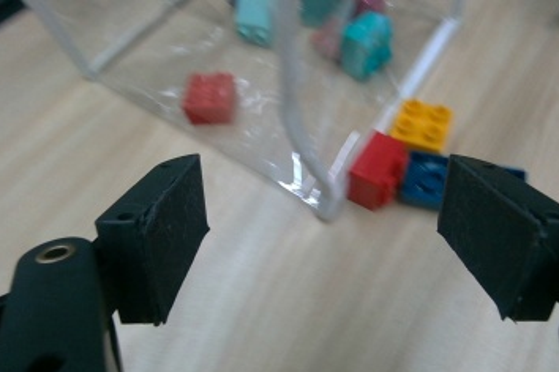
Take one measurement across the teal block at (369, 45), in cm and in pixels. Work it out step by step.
True size ≈ 3.4 cm
Opposite edges: (343, 44), (389, 47)
Size in the image = √((389 − 343)² + (47 − 44)²) = 46 px
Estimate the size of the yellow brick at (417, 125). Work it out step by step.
True size ≈ 3.0 cm
Opposite edges: (396, 120), (446, 132)
Size in the image = √((446 − 396)² + (132 − 120)²) = 51 px
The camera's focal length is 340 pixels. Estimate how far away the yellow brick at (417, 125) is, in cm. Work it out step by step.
Distance from the camera = focal length × true size / size in the image = 340 × 3.0 / 51 = 20.0 cm
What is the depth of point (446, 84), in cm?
24.6
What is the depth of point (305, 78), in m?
0.265
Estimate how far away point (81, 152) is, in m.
0.253
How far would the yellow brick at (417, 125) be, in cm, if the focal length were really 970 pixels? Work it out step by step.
Distance from the camera = focal length × true size / size in the image = 970 × 3.0 / 51 = 57.1 cm
